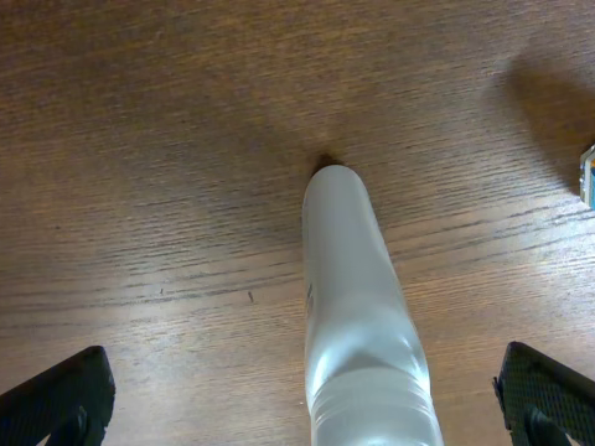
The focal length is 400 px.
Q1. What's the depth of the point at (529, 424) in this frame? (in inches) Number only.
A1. 3.2

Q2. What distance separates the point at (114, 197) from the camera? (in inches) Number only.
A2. 7.2

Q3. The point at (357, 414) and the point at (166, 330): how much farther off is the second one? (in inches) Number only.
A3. 5.3

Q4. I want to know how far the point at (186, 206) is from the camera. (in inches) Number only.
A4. 7.2

